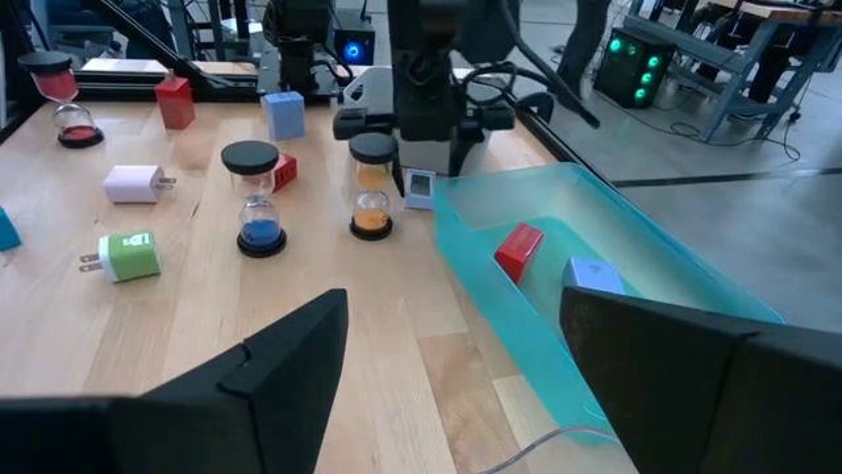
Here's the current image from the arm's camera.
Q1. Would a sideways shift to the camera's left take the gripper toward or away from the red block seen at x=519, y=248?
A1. away from

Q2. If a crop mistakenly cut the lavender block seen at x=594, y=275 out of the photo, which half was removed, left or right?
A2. right

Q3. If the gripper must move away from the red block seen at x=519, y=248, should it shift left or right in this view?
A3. left

